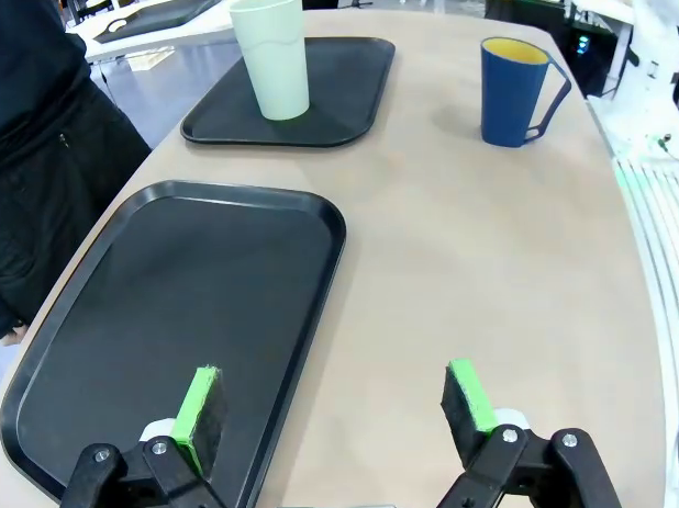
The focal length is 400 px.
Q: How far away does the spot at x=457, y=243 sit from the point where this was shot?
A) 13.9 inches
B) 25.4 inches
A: A)
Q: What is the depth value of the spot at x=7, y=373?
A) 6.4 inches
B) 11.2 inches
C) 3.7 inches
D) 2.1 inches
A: B)
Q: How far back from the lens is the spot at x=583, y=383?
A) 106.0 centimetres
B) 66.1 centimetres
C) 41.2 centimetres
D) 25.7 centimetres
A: D)
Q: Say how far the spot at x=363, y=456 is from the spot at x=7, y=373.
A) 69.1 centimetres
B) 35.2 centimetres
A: B)
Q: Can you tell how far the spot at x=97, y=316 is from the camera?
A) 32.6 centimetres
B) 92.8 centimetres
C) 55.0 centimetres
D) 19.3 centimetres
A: A)
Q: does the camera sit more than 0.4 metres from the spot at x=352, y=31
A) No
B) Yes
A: B)
